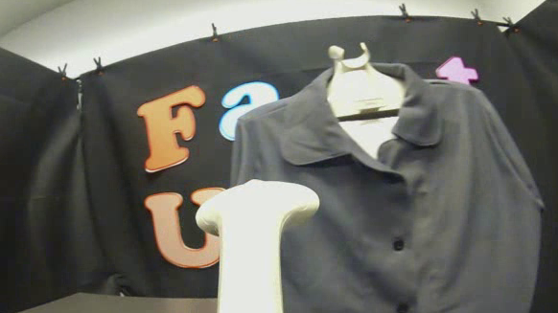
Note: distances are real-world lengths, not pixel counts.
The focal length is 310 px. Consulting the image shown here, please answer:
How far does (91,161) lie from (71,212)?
0.878 feet

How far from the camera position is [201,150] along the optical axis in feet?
3.654

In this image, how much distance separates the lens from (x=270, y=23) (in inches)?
60.95

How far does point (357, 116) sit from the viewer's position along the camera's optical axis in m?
0.454

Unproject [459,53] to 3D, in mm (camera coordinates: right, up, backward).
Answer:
(816, 567, -1184)

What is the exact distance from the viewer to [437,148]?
407 mm

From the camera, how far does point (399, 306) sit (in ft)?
1.110

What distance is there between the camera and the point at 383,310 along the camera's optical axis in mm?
340

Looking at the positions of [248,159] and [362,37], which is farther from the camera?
[362,37]

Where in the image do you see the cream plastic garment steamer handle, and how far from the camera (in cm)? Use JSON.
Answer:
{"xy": [250, 303], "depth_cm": 11.2}

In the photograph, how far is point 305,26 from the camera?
1.292m

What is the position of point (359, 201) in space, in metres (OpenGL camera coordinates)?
(0.104, -0.064, -0.391)

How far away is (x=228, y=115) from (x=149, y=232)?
1.931ft

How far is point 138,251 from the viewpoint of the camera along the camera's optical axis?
1.080 m

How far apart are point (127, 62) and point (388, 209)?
1.378 metres

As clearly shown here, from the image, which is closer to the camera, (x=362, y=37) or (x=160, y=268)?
(x=160, y=268)

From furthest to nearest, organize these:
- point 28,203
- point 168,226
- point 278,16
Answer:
point 278,16 > point 168,226 > point 28,203

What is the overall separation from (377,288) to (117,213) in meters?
1.079
